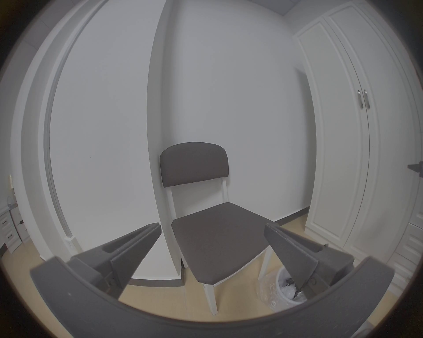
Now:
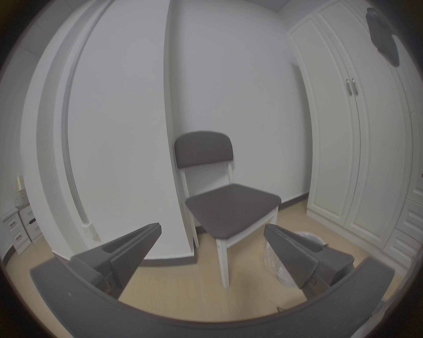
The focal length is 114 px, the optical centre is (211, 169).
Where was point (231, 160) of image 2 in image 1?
[226, 176]
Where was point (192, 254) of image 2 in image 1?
[179, 277]
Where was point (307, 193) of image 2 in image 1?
[306, 208]
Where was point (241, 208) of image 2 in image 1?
[234, 240]
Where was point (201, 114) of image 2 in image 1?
[194, 122]
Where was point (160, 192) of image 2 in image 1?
[141, 215]
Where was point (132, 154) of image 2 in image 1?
[108, 170]
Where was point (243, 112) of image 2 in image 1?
[242, 121]
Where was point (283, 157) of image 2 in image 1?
[283, 172]
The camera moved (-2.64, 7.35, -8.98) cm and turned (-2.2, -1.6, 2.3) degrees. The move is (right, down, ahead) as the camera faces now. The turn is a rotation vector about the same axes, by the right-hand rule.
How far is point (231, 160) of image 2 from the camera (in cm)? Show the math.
In image 1: (226, 176)
Lens distortion: small
With the camera's turn undone = (226, 176) rotated by (2.2, 1.6, -2.3) degrees = (229, 171)
Disparity in y = 171 - 160 = 11 px
Pixels from centre = 171 - 169 = 2 px
Depth = (focal length * move down - pixels from centre * move ahead) / disparity = (114 * 7.35 - 2 * (-8.98)) / 11 = (837.9 - (-17.96)) / 11 = 855.86 / 11 = 77.8 cm
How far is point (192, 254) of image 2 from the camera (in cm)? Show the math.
In image 1: (179, 277)
Lens distortion: too large to triangulate
Estimated depth ≈ 58.8 cm
